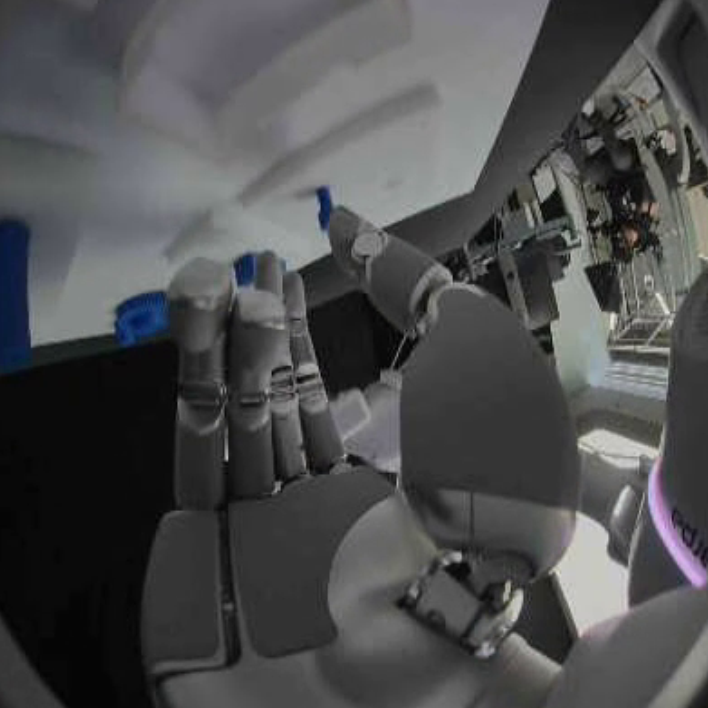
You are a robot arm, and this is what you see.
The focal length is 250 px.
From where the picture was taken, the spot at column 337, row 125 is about 0.088 meters away.
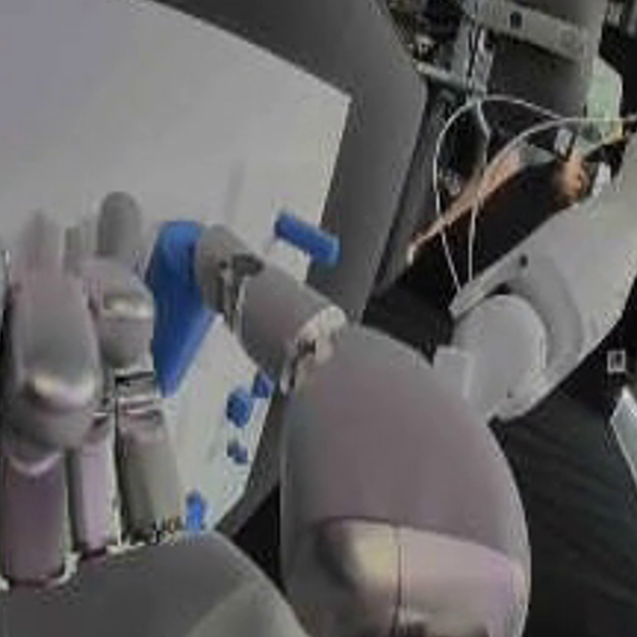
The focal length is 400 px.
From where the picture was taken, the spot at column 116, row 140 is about 0.124 meters away.
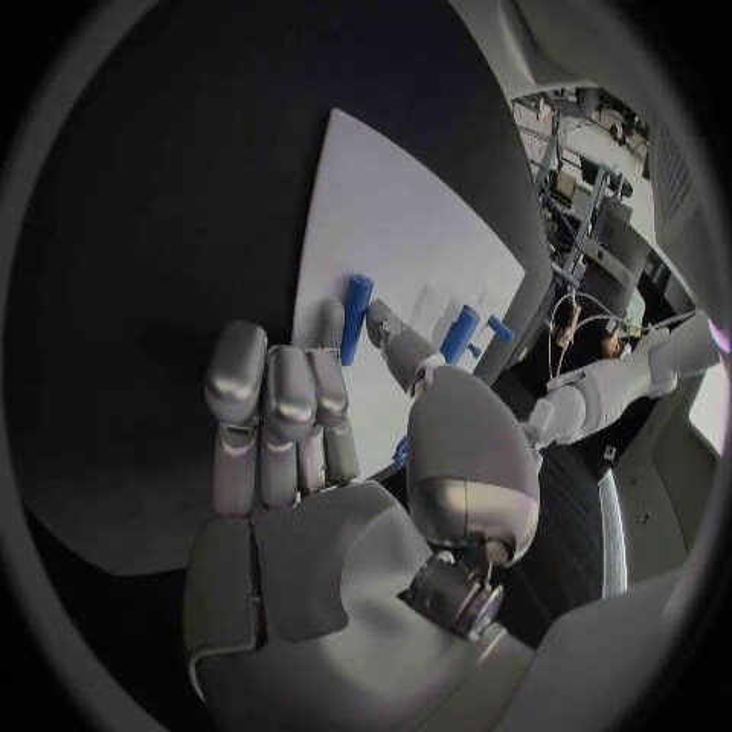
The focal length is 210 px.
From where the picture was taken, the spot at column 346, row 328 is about 0.133 meters away.
